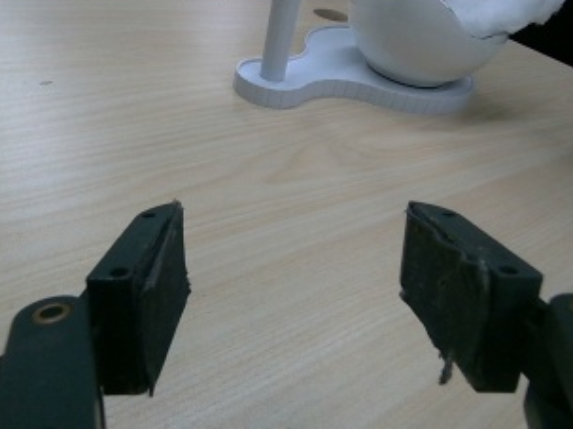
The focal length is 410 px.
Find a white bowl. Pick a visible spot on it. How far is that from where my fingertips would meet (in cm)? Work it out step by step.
Where the fingertips would meet: pixel (297, 229), depth: about 11.4 cm
White bowl: pixel (420, 50), depth: about 31.6 cm
Forward = object depth - fingertip depth = 31.6 - 11.4 = 20.2 cm
Right of the fingertips: about 11.2 cm
Down from the fingertips: about -12.5 cm
Straight-line distance = sqrt(forward^2 + right^2 + down^2) = sqrt(20.2^2 + 11.2^2 + (-12.5)^2) = 26.3 cm
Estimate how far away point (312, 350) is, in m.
0.166
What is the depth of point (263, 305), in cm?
17.8
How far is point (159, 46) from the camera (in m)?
0.368
